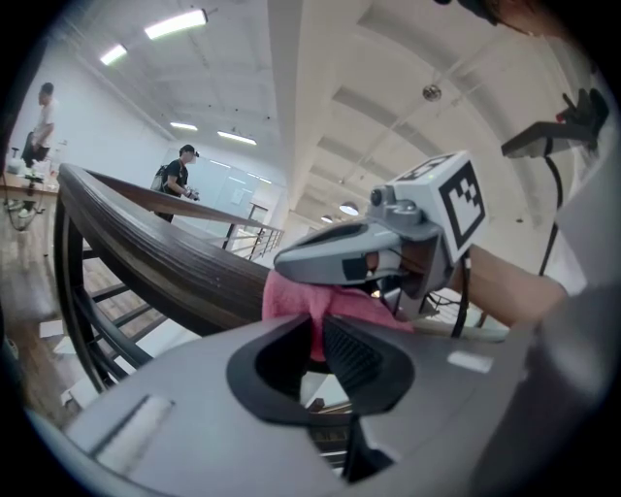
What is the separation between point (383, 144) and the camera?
270.8 cm

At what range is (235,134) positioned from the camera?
2913 mm

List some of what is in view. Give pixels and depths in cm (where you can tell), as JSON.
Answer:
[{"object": "handrail", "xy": [165, 262]}, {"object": "pink cloth", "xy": [312, 309], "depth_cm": 11.6}]

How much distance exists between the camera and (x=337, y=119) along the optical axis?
2594 mm

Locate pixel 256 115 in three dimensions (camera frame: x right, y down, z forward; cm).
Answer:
(-145.7, -328.6, 301.9)

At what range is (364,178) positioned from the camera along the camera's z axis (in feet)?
13.83

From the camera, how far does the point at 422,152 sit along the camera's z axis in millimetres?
2393

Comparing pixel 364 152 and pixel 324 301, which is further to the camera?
pixel 364 152

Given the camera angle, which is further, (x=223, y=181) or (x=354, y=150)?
(x=223, y=181)

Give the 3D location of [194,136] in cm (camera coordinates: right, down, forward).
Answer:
(-405.7, -362.9, 359.8)

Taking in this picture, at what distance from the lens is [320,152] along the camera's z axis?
12.573 ft

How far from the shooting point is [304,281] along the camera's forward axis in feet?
0.38

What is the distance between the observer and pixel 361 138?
285.5 centimetres

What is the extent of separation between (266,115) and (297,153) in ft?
7.54

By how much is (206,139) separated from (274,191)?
3051 millimetres

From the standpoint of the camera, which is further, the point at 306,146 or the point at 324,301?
the point at 306,146

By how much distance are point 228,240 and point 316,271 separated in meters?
1.36

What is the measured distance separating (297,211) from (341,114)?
16.622 feet
